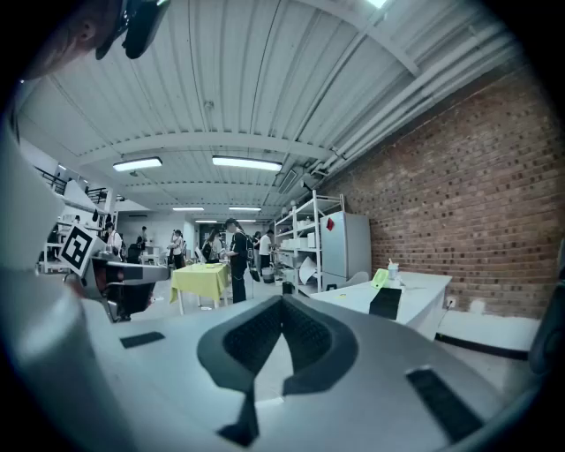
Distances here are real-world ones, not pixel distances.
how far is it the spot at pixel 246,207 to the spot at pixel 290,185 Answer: They're about 1.90 m apart.
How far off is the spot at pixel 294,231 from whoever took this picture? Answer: Approximately 3.04 m.
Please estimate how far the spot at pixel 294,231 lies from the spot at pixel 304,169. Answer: 1.44 m or so.
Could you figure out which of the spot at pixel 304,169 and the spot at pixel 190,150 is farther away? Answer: The spot at pixel 304,169, it's more distant.
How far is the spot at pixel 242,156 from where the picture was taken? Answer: Roughly 2.48 m.
